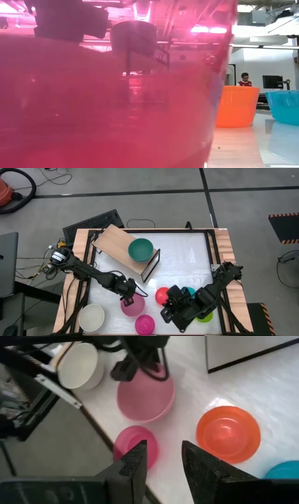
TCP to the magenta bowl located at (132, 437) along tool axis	28.3 cm
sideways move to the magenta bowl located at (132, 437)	Left: 6.1 cm
